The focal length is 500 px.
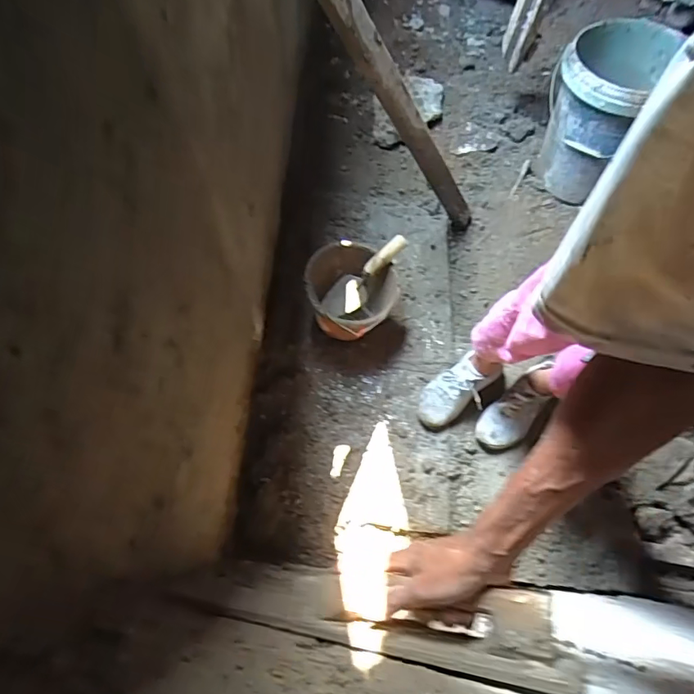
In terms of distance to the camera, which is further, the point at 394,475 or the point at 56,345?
the point at 394,475

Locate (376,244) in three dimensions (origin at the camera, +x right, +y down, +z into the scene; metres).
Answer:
(0.091, -0.320, 1.556)

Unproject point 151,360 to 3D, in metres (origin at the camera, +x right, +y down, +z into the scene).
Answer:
(-0.216, 0.015, 0.553)

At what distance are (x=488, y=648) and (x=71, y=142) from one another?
53.6 centimetres

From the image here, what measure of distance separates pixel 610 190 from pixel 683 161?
35 mm

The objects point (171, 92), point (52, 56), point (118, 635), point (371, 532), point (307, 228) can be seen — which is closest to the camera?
point (52, 56)

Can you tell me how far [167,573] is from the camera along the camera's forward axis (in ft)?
2.06

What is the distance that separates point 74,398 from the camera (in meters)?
0.41

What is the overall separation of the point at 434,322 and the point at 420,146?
0.47m

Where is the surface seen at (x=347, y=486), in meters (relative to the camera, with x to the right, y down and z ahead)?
(0.001, 0.343, 1.227)

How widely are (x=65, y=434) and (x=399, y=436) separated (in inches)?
37.47

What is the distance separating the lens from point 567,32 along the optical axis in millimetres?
2052

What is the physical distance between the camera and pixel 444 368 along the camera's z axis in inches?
53.06

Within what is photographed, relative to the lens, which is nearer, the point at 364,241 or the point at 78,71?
the point at 78,71

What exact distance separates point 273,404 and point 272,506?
25.4cm

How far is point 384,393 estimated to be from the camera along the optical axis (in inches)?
51.85

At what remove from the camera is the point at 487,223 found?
1611 mm

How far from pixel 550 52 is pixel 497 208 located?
2.750ft

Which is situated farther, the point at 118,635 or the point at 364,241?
the point at 364,241

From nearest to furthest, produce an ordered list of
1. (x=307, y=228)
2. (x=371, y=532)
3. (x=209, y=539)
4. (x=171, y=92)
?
(x=171, y=92) < (x=209, y=539) < (x=371, y=532) < (x=307, y=228)

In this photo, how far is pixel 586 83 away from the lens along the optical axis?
4.025ft

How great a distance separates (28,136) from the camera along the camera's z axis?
0.32 meters

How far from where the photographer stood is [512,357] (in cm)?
90.8
